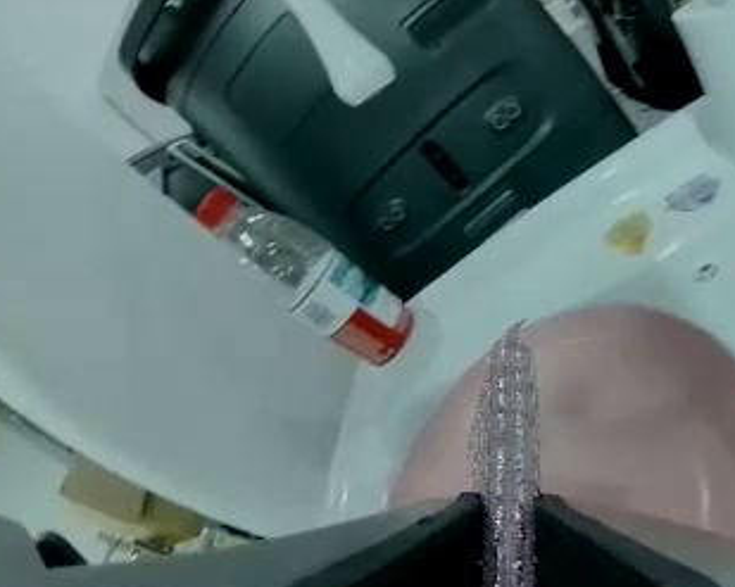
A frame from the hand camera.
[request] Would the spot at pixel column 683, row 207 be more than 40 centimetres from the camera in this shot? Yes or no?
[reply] no
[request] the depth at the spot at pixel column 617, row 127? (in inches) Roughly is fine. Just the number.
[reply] 18
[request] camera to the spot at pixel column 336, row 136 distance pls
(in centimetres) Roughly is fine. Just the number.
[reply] 53
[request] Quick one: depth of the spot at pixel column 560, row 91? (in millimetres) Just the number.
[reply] 437
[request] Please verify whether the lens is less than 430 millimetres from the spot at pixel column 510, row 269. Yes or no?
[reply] yes
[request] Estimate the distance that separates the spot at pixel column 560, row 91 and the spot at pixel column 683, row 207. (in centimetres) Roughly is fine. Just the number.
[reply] 36
